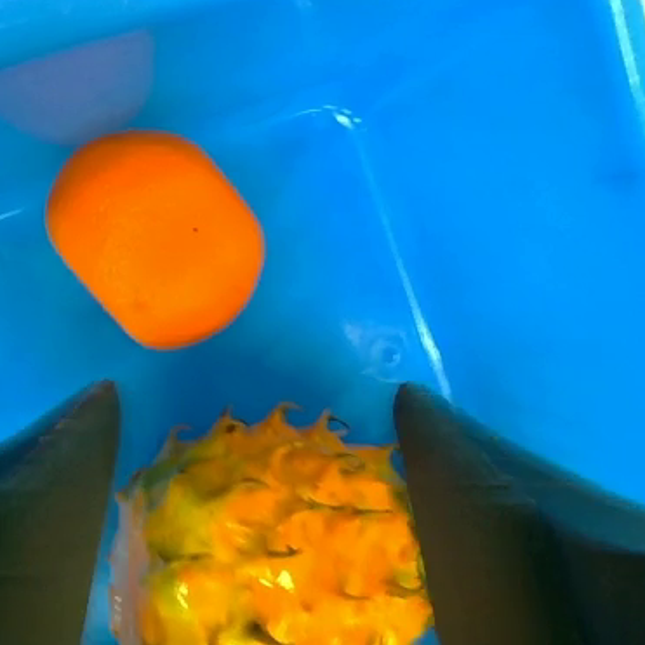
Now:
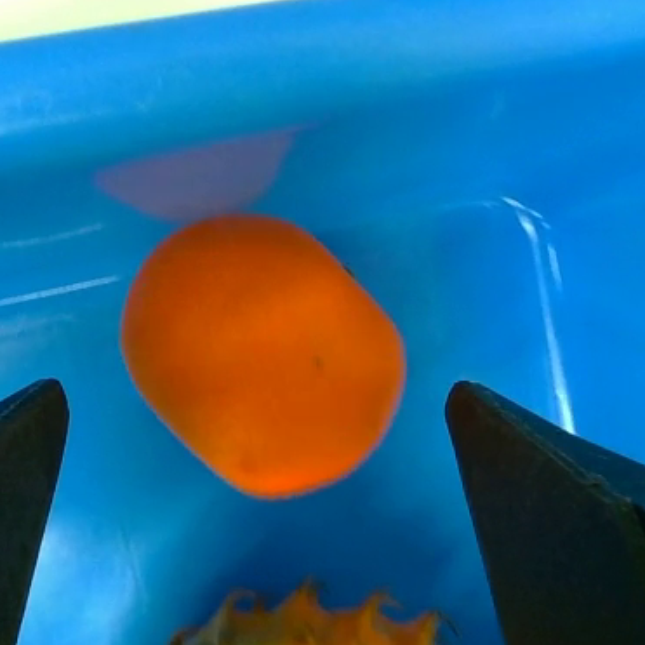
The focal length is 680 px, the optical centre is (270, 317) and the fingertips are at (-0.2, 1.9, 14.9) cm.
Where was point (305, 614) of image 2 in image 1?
[230, 424]
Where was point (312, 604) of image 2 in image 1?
[234, 420]
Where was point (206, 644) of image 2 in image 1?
[160, 460]
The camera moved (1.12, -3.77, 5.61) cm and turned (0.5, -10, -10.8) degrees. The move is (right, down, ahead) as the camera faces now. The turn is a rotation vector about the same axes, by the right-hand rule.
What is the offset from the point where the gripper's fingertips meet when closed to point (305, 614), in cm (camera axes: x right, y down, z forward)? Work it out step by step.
Match in image 1: (230, 424)
Lens distortion: small
Without the rotation = (230, 424) rotated by (-0.5, 10, 10.8) degrees = (328, 432)
Shift in y = 432 - 614 = -182 px
Pixels from centre = 432 - 317 = 115 px
Depth = (focal length * move down - pixels from centre * move ahead) / shift = (680 * (-3.77) - 115 * 5.61) / (-182) = (-2563.6 - 645.15) / (-182) = -3208.75 / (-182) = 17.6 cm
Right of the camera = (x - centre x) * depth / focal length = (305 - 270) * 17.6 / 680 = 0.9 cm
Down from the camera = (y - centre y) * depth / focal length = (614 - 317) * 17.6 / 680 = 7.7 cm
From the fingertips = (right, down, depth) - fingertips = (0.9, 7.7, 17.6) - (-0.2, 1.9, 14.9) = (1.1, 5.8, 2.7) cm
If I closed now, would that point be between the fingertips? no
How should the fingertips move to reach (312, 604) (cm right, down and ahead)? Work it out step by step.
Match in image 1: (234, 420)
Lens distortion: small
Without the rotation = (234, 420) rotated by (-0.5, 10, 10.8) degrees = (333, 429)
Shift in y = 429 - 604 = -175 px
Pixels from centre = 429 - 317 = 112 px
Depth = (focal length * move down - pixels from centre * move ahead) / shift = (680 * (-3.77) - 112 * 5.61) / (-175) = (-2563.6 - 628.32) / (-175) = -3191.92 / (-175) = 18.2 cm
Right of the camera = (x - centre x) * depth / focal length = (312 - 270) * 18.2 / 680 = 1.1 cm
Down from the camera = (y - centre y) * depth / focal length = (604 - 317) * 18.2 / 680 = 7.7 cm
From the fingertips = (right, down, depth) - fingertips = (1.1, 7.7, 18.2) - (-0.2, 1.9, 14.9) = (1.3, 5.8, 3.3) cm
If I closed now, would that point be between the fingertips? no
